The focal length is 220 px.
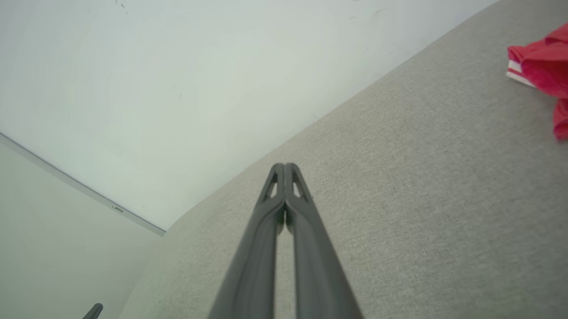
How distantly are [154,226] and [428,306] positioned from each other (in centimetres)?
122.5

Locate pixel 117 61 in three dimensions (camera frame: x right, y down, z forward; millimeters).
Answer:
(-470, -272, 601)

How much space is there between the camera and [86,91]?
0.66 meters

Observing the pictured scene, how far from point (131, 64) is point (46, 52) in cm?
25.2

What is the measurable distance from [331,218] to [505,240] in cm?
14.6

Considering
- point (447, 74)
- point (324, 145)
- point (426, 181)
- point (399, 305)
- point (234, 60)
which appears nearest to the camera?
point (399, 305)

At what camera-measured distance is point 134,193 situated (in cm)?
94.0

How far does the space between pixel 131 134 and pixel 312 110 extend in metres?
0.63

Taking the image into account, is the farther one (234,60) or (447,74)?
(234,60)

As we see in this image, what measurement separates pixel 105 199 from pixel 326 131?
1112 millimetres

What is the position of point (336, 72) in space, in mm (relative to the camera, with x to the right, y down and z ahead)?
(140, -224, 574)

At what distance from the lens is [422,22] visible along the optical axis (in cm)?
49.0

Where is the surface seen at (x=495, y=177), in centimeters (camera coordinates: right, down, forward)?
(17.1, 1.7, 16.8)

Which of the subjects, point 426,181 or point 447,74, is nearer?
point 426,181

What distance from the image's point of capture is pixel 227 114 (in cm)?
67.1

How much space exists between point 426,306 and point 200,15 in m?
0.66

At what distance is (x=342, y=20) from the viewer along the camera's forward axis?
0.51m

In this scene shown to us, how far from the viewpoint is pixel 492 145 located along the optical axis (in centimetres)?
18.5

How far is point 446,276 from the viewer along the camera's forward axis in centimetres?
15.2

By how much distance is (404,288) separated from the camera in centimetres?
16.5

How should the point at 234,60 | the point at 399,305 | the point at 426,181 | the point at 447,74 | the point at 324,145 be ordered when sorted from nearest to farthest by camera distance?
the point at 399,305 → the point at 426,181 → the point at 447,74 → the point at 324,145 → the point at 234,60

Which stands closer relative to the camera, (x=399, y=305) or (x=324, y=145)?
(x=399, y=305)

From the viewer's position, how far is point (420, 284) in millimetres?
159
